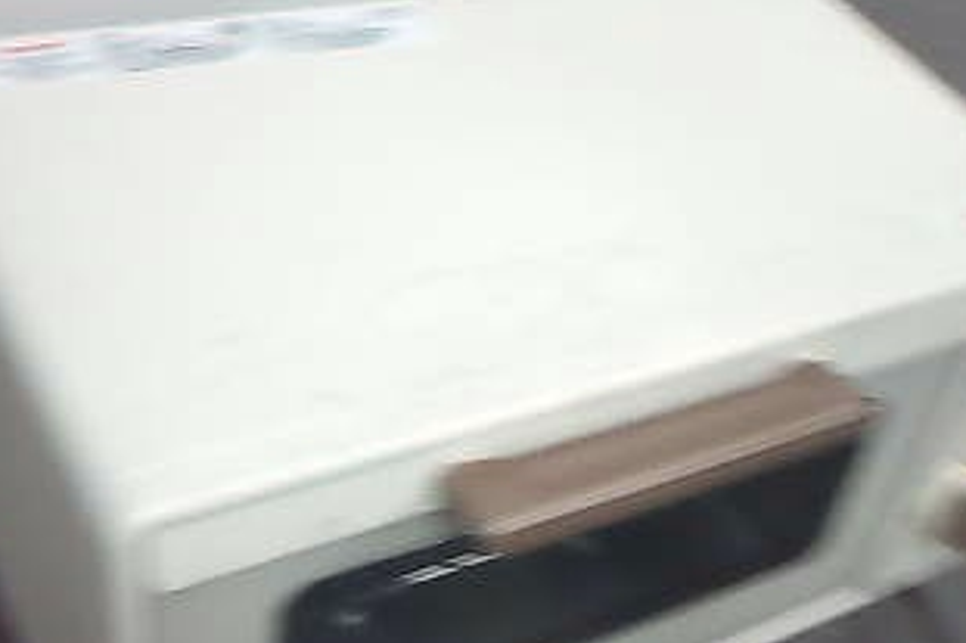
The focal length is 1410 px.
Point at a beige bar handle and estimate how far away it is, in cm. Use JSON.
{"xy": [532, 498], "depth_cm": 35.6}
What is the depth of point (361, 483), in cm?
34.6
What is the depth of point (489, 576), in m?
0.418
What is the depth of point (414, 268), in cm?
39.3
